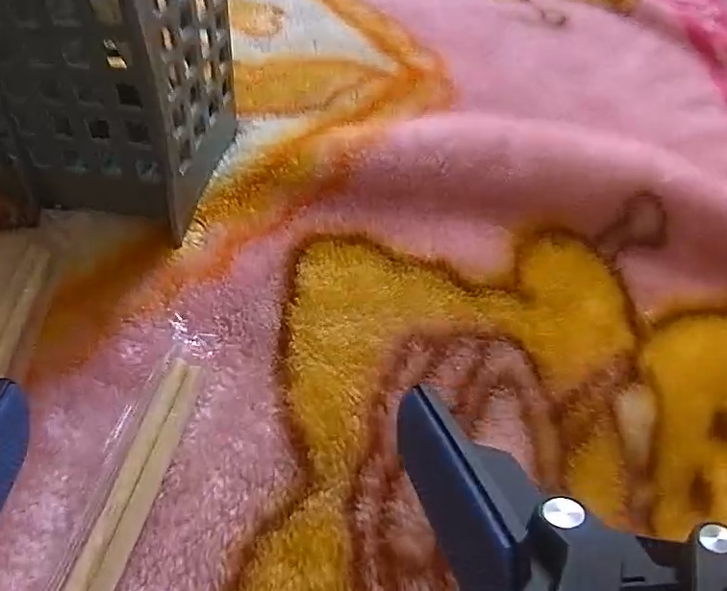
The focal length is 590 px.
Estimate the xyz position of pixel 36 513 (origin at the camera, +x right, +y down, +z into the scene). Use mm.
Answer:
(-83, 61, 132)

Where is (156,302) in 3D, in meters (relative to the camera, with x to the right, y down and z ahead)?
(-0.064, 0.003, 0.177)

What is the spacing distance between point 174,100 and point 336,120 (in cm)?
8.6

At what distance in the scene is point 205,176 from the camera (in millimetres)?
205

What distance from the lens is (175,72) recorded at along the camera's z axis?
0.163 m

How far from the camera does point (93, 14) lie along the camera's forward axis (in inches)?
5.13

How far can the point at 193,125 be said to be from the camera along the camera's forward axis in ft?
0.612

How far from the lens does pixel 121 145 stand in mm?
168

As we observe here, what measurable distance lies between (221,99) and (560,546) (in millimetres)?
189

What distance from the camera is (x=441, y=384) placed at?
0.548 feet

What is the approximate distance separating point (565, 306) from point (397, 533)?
91mm

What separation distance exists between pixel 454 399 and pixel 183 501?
0.256 feet

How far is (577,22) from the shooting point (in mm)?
310

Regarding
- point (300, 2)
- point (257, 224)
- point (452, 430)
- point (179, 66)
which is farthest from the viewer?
point (300, 2)

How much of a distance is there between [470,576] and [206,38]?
0.179m

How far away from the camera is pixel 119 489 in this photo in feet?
0.459

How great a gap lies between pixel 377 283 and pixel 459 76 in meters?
0.129

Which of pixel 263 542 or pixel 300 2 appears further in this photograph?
pixel 300 2

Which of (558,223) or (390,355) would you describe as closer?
(390,355)

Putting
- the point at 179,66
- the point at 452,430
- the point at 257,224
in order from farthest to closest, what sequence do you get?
the point at 257,224 > the point at 179,66 > the point at 452,430

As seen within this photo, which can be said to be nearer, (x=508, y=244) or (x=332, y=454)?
(x=332, y=454)

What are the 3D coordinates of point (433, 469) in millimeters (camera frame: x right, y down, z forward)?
(14, 31, 103)

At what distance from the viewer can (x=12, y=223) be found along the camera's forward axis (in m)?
0.192
